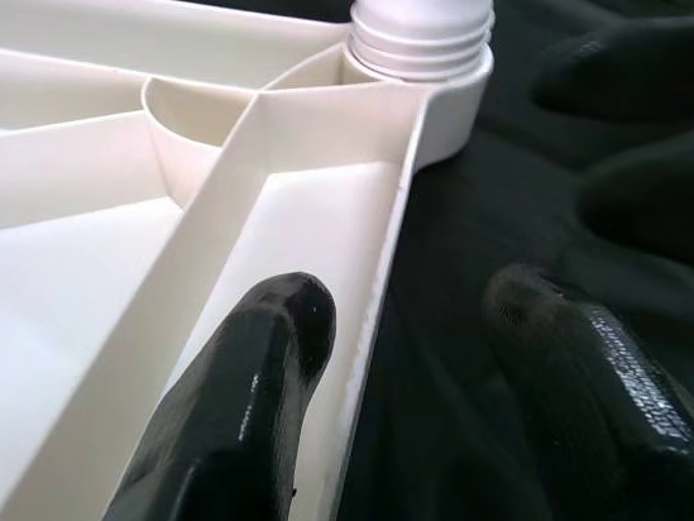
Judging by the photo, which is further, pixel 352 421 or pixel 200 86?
pixel 200 86

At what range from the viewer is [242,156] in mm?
176

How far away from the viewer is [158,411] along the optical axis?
0.066 m

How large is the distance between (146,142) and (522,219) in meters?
0.144

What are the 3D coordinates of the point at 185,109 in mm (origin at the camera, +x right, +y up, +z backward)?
(-60, 56, -191)

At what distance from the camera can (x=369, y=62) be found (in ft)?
0.616

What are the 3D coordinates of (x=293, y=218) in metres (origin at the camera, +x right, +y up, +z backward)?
(-0.019, 0.015, -0.186)

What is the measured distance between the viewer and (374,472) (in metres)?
0.132

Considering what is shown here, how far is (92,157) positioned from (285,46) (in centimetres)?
8.7

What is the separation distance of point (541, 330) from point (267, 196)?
0.446ft

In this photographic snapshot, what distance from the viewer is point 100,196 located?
0.184 m

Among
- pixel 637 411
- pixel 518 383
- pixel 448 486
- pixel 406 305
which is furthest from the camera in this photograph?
pixel 406 305

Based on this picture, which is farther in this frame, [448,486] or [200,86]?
[200,86]

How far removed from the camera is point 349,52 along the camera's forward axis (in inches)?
7.65

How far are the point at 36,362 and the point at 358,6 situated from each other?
0.505 feet

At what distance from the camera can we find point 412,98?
0.186 meters

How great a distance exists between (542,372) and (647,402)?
0.052 ft

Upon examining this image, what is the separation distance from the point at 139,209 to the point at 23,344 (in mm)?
62

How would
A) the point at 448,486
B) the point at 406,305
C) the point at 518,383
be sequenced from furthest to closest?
the point at 406,305 → the point at 448,486 → the point at 518,383

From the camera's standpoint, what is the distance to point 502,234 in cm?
19.9

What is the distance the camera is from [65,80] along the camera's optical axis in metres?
0.193

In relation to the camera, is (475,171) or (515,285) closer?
(515,285)

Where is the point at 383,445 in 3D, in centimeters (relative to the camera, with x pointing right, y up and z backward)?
(1.0, -4.9, -13.7)
